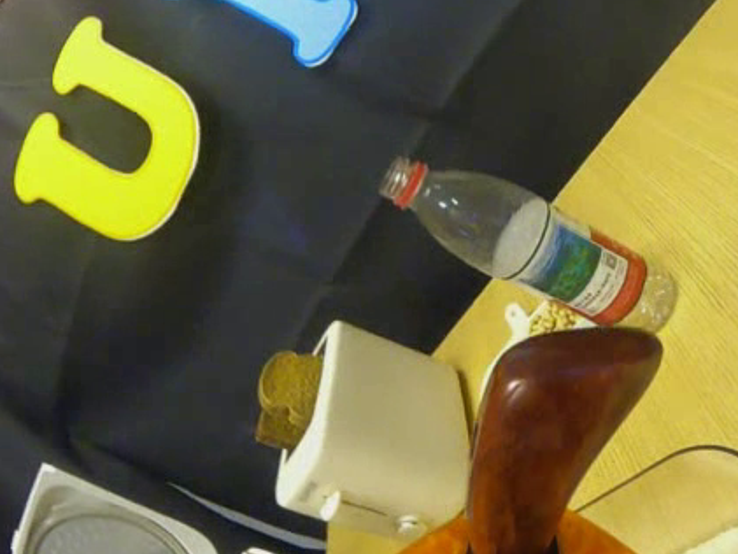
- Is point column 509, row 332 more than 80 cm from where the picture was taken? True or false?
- False
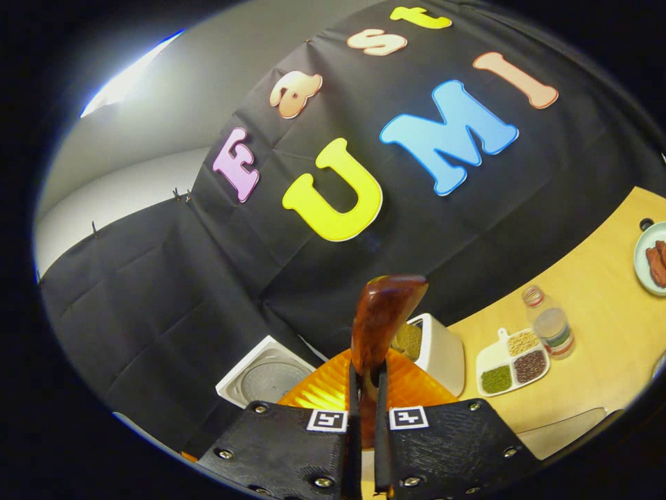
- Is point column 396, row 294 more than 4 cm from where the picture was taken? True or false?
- True
